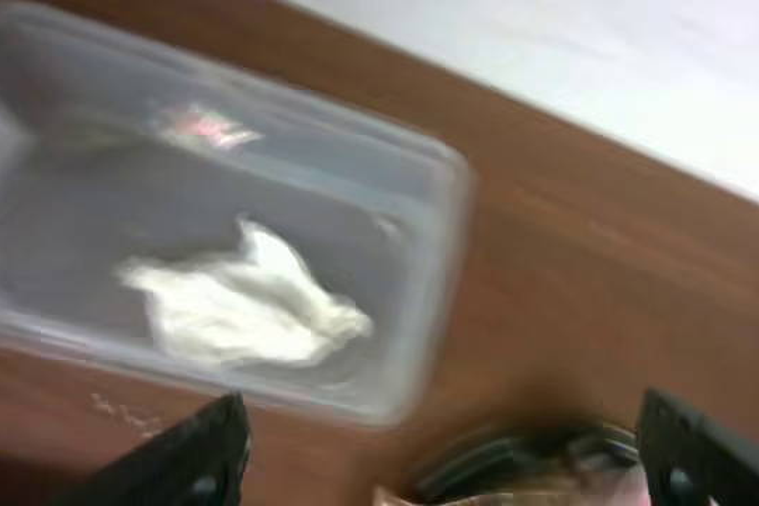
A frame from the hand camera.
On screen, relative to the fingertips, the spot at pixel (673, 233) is higher.
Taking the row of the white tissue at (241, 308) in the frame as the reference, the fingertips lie below it.
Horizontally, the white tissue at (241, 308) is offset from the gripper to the left.
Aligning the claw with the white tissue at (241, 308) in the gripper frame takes 5.4 inches to the left and 3.7 inches down.
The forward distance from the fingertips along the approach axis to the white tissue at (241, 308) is 7.2 inches.
